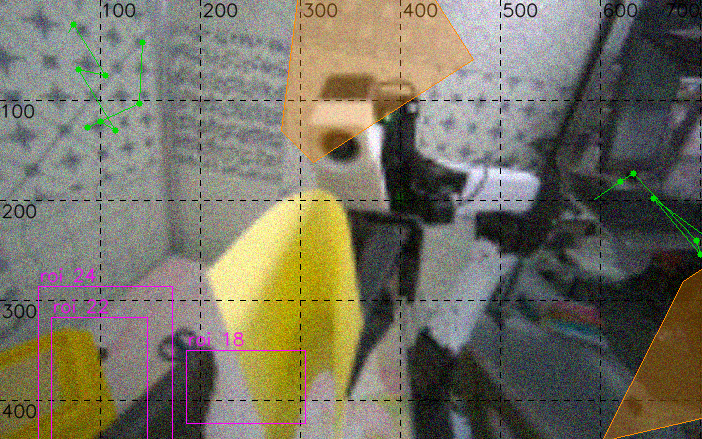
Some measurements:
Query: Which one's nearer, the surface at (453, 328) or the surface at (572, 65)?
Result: the surface at (453, 328)
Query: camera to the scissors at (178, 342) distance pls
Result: approximately 57.5 centimetres
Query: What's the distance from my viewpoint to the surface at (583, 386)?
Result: approximately 69.2 centimetres
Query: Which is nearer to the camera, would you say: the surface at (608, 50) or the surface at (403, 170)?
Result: the surface at (403, 170)
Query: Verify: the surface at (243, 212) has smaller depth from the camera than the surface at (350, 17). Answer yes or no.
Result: no
